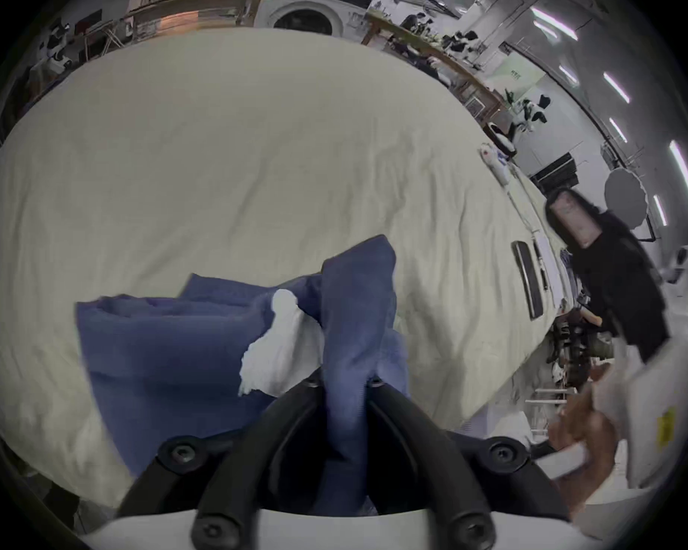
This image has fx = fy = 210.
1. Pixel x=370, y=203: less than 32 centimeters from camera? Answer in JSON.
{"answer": true}
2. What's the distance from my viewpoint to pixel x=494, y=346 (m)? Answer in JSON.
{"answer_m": 0.233}
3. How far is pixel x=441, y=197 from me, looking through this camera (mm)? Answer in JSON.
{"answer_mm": 271}
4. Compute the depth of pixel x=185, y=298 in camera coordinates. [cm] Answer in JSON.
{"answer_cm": 12.4}
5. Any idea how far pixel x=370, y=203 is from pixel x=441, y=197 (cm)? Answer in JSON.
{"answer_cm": 13.0}
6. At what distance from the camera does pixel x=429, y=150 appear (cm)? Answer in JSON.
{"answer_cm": 31.0}
